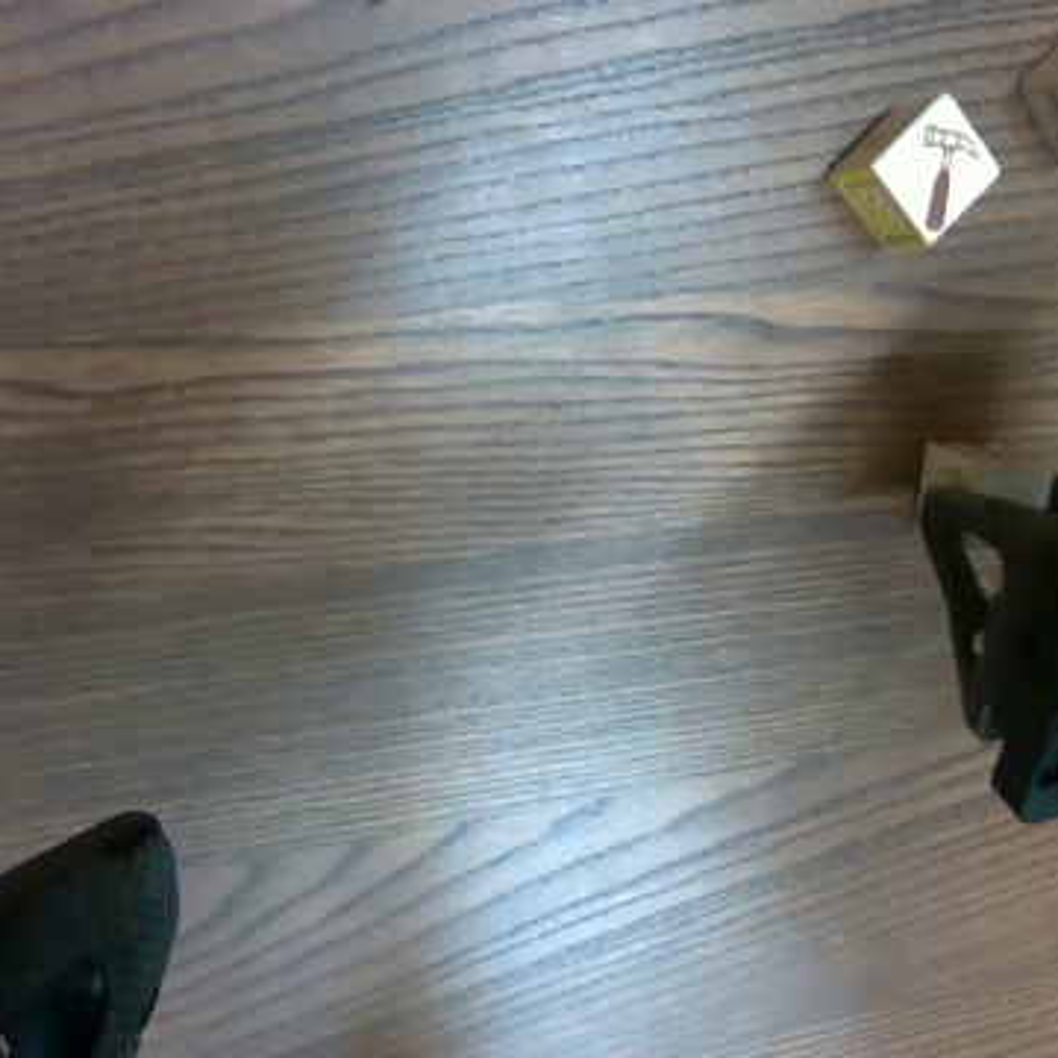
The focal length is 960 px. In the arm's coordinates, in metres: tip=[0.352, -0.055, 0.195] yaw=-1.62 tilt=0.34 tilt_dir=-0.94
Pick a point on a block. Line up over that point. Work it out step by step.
Block: at (921, 171)
Going straight down, the gripper lands at: (477, 480)
Offset right in the picture ~ 0.122 m
Offset up in the picture ~ 0.089 m
Picture right, in the arm's axes = (cos(yaw), sin(yaw)) = (cos(-1.62), sin(-1.62)) = (-0.049, -0.999)
Picture up, in the arm's axes = (-sin(yaw), cos(yaw)) = (0.999, -0.049)
Move = offset right * picture right + offset up * picture up = 0.122 * (-0.049, -0.999) + 0.089 * (0.999, -0.049) = (0.083, -0.126) m
New position = tip + move = (0.352, -0.055) + (0.083, -0.126) = (0.435, -0.181) m
Length of the move = sqrt(0.083**2 + (-0.126)**2) = 0.151 m
Lined up before moving (within 0.02 m)? 0.151 >= 0.02, so no
